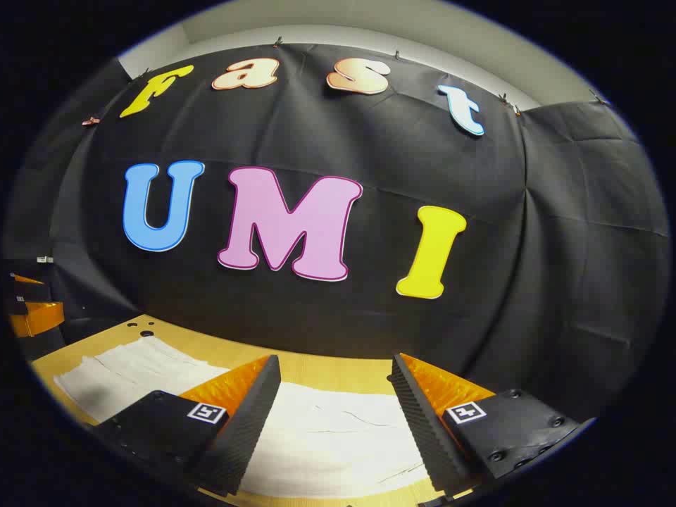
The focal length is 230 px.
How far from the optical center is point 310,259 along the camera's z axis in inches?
22.50

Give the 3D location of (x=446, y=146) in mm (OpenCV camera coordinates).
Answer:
(337, -376, 568)

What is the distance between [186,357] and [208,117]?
820 mm

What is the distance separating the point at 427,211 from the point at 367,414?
0.62 m

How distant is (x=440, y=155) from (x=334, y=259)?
0.48m

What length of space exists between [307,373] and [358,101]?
0.92m

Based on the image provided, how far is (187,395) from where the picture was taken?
0.224 feet

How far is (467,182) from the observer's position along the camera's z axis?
0.59 meters

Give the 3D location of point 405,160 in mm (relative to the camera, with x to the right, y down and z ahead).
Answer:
(192, -296, 564)

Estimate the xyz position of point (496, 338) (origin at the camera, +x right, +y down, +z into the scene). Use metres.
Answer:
(0.593, 0.351, 0.630)

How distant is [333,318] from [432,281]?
12.51 inches

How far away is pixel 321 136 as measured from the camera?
530 millimetres

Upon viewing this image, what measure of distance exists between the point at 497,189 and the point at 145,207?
1.13m

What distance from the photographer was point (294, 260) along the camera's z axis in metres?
0.57

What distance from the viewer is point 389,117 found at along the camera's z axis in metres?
0.54

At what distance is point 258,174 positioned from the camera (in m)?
0.52

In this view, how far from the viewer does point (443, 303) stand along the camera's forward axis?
65.0 centimetres

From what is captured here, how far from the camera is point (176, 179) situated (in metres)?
0.49
